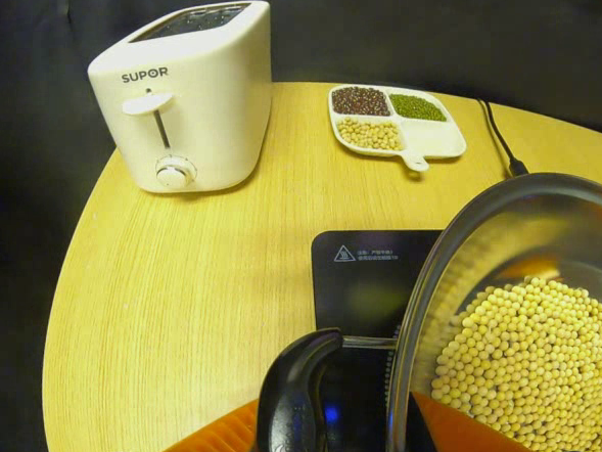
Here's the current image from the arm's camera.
[request] Find the difference in distance from the camera, the round wooden table located at x=170, y=294 versus the spot at x=438, y=320.
A) 7.2 cm
B) 13.5 cm
[reply] A
[request] the induction cooktop located at x=359, y=279 further than 44 cm from cam
A) Yes
B) No
[reply] B
[request] Give me the depth of the spot at x=204, y=177.
A) 9.7 cm
B) 16.8 cm
C) 28.9 cm
D) 50.0 cm
[reply] C
[request] Compare the depth of the spot at x=335, y=89 and the steel pot located at x=589, y=242. Which is farther?
A) the steel pot located at x=589, y=242
B) the spot at x=335, y=89
[reply] B
[request] From the camera, how far is the spot at x=328, y=111?
A) 40.0 cm
B) 25.2 cm
[reply] A
[request] The spot at x=277, y=142 or the spot at x=501, y=90: which one is nearer the camera?
A) the spot at x=501, y=90
B) the spot at x=277, y=142
[reply] B
[request] Can you tell how far the spot at x=340, y=212 is from the camera?
A) 54.9 cm
B) 29.8 cm
[reply] B
